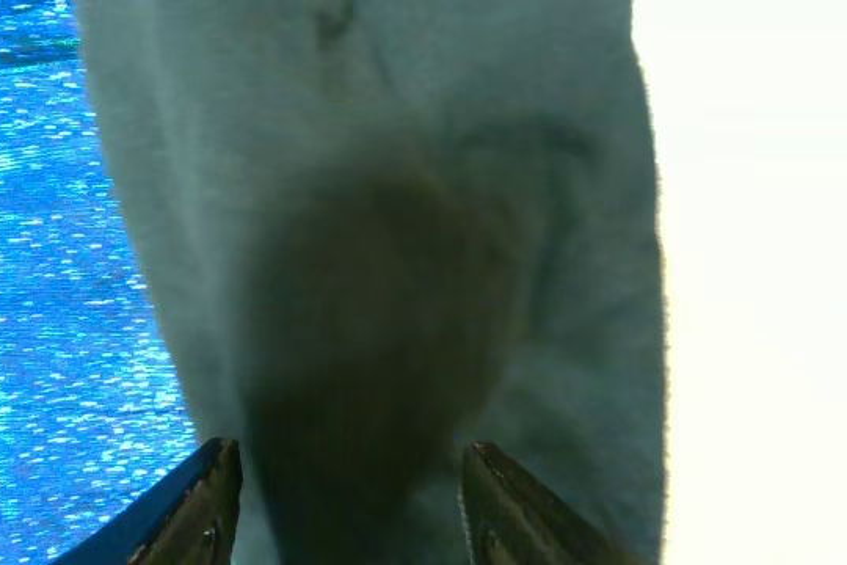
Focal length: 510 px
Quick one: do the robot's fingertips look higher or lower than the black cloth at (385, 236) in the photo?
The robot's fingertips are lower in the photo.
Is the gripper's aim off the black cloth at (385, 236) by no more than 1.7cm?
No.
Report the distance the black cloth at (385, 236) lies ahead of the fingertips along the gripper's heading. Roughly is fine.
That'd be 5cm.
